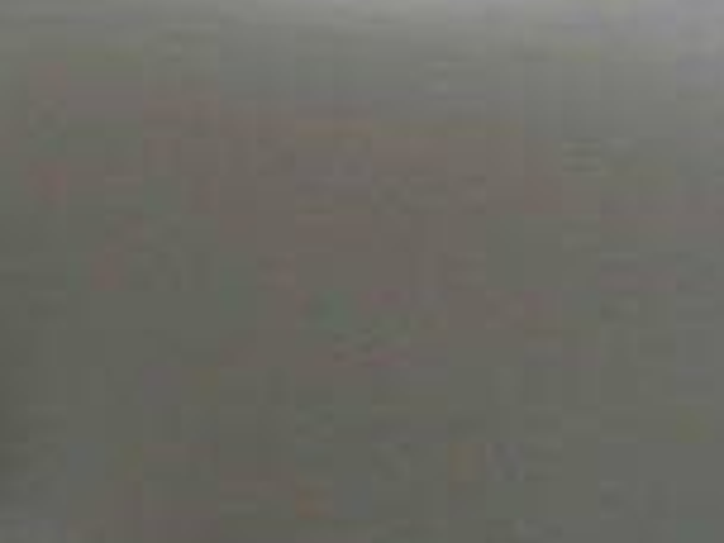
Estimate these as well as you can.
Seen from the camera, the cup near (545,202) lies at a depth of 46mm.
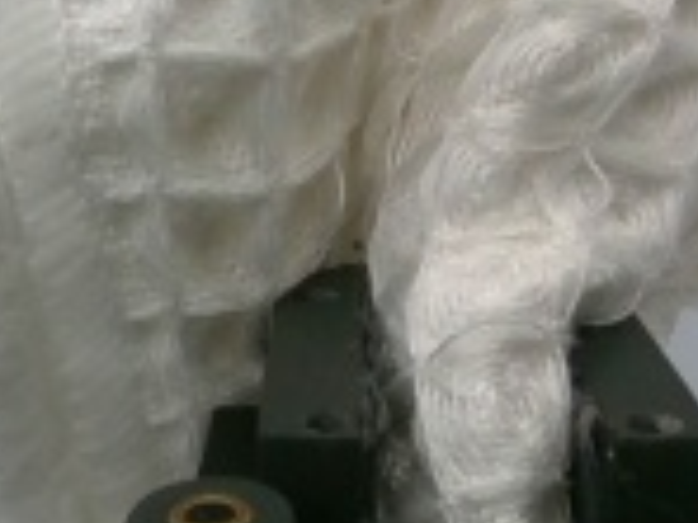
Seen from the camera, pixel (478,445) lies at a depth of 79mm.
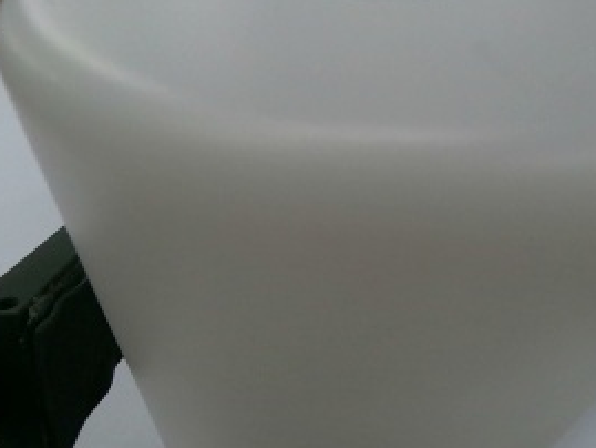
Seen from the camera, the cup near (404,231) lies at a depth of 46mm.
